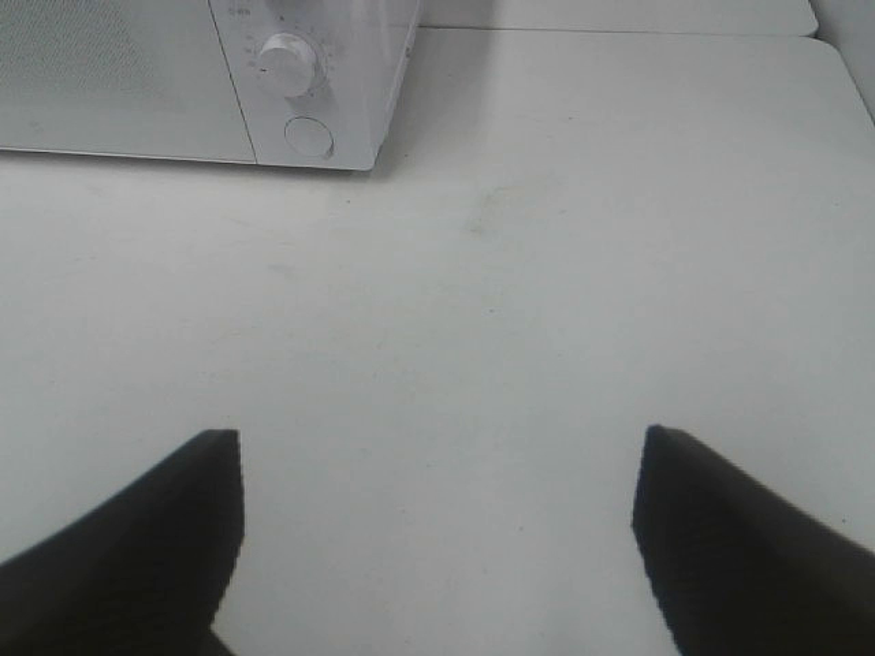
Give the round button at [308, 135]'s coordinates in the camera frame, in centimeters, with axes x forward, y left, z up.
(50.1, 9.5, 12.1)
